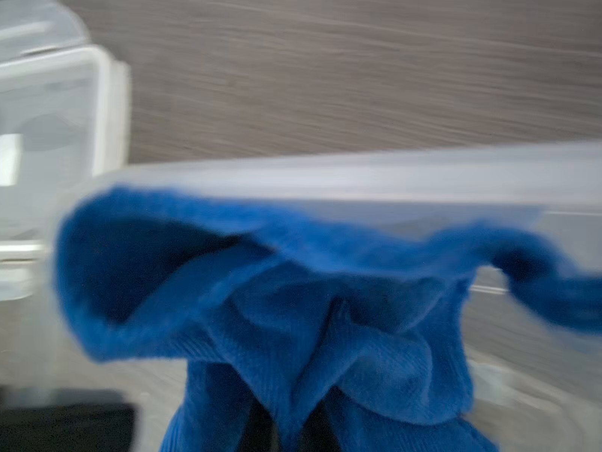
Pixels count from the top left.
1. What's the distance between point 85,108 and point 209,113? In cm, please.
10.3 cm
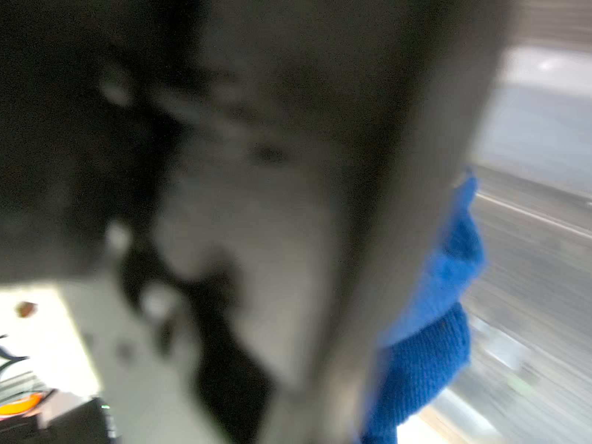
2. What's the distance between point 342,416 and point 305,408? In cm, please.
0.9 cm
